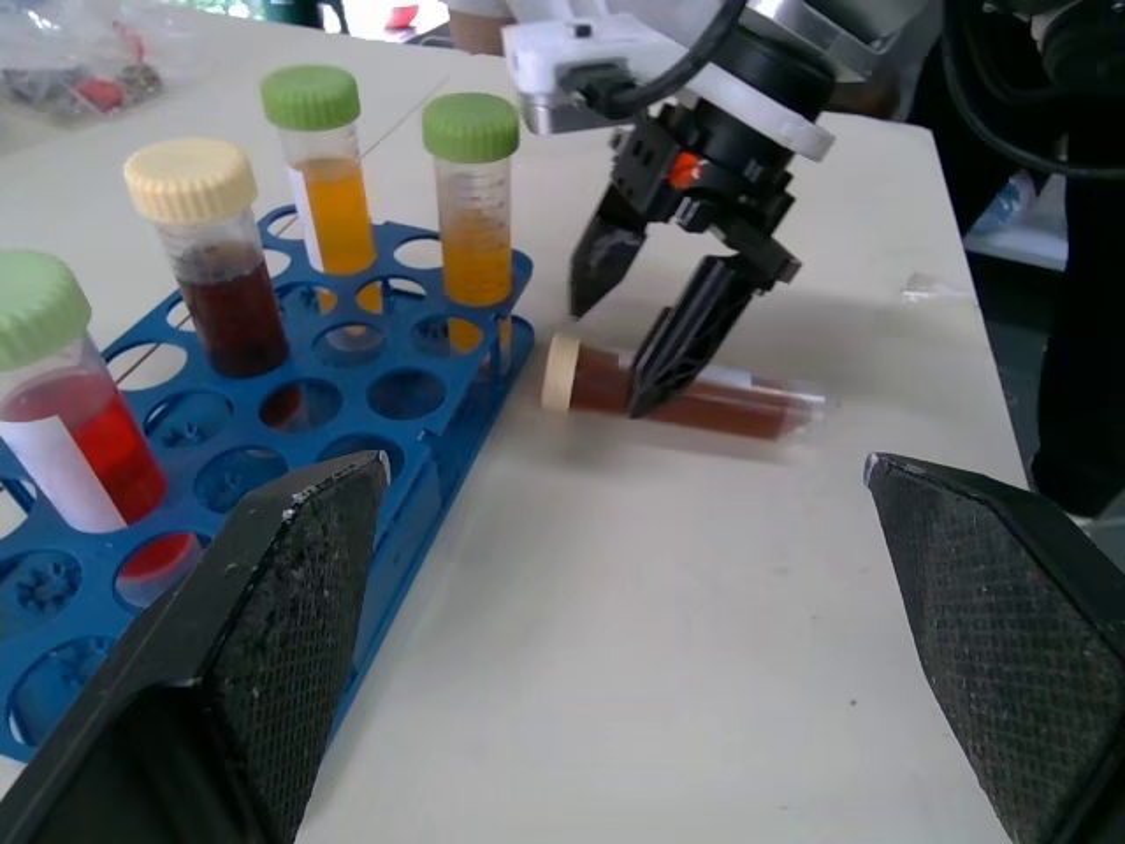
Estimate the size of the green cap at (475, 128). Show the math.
Real size ≈ 3.1 cm
Edges: (424, 128), (517, 128)
Size in the image = 517 − 424 = 93 px
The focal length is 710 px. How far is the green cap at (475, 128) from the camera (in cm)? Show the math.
Depth = focal length × real size ÷ size in the image = 710 × 3.1 ÷ 93 = 23.7 cm
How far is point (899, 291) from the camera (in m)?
0.40
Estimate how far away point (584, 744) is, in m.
0.21
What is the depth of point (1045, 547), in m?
0.07
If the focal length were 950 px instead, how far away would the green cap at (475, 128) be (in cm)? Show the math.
Depth = focal length × real size ÷ size in the image = 950 × 3.1 ÷ 93 = 31.7 cm
